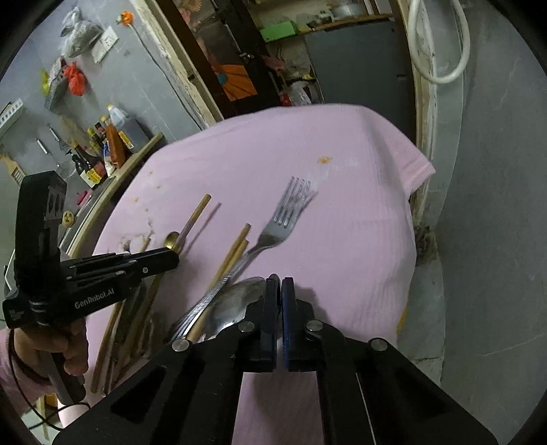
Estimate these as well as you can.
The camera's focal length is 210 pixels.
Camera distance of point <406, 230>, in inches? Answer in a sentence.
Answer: Looking through the camera, point <406, 230> is about 5.5 inches away.
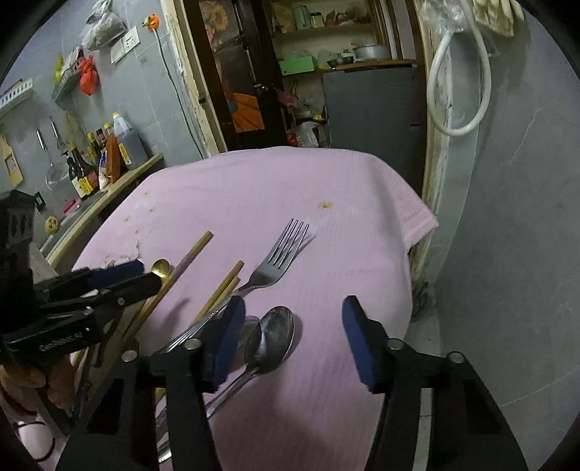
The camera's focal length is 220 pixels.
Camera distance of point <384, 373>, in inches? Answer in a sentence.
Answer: Looking through the camera, point <384, 373> is about 2.5 inches away.
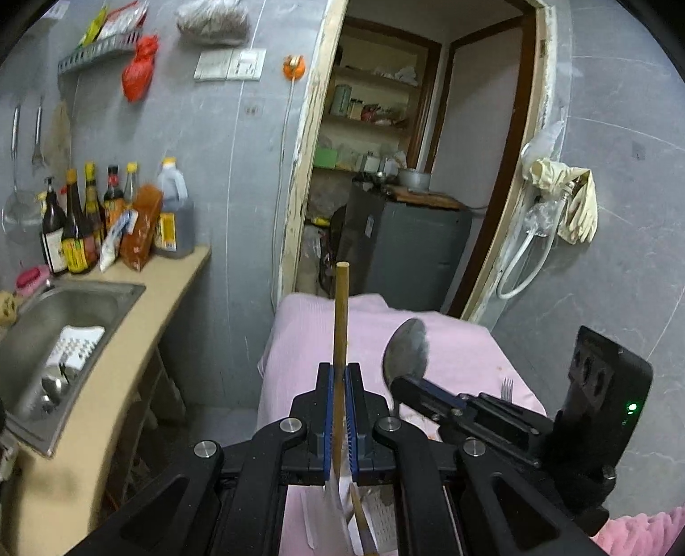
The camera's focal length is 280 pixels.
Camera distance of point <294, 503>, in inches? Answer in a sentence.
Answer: Looking through the camera, point <294, 503> is about 8.6 inches away.
